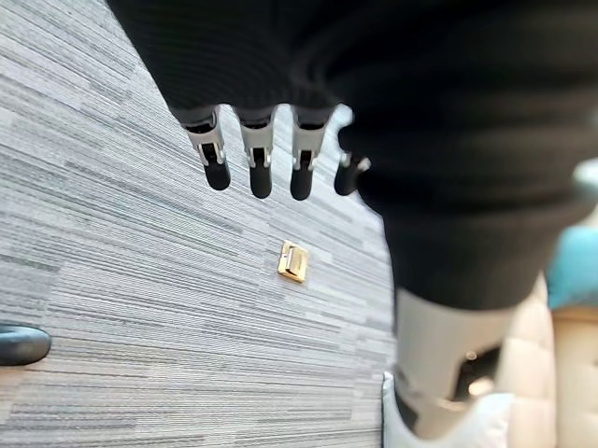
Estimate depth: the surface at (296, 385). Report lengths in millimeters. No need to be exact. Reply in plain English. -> 816 millimeters, roughly.
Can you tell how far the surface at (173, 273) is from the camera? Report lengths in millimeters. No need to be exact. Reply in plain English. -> Its depth is about 627 millimeters.
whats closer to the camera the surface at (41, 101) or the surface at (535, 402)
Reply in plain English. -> The surface at (41, 101) is nearer.
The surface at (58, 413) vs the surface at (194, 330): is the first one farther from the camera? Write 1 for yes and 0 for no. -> 0
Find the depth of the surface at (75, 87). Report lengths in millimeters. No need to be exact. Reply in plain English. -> I'd say 545 millimeters.
